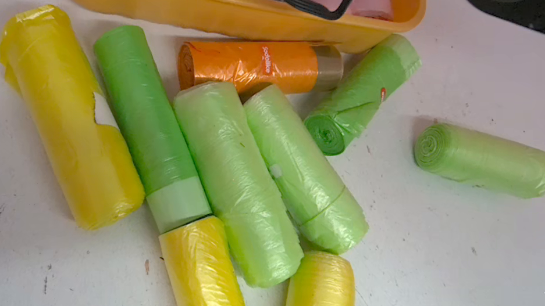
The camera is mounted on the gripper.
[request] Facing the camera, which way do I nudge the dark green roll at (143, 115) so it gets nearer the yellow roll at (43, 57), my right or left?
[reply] right
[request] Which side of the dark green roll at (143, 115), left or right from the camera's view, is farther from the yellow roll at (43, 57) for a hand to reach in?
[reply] right
